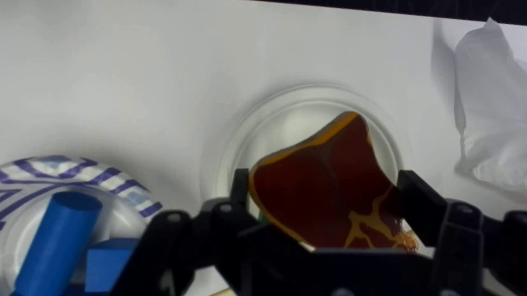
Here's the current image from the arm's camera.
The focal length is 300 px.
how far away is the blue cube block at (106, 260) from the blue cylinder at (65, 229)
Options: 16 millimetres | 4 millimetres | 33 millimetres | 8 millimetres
33 millimetres
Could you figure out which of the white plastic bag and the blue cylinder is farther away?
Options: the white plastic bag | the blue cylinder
the white plastic bag
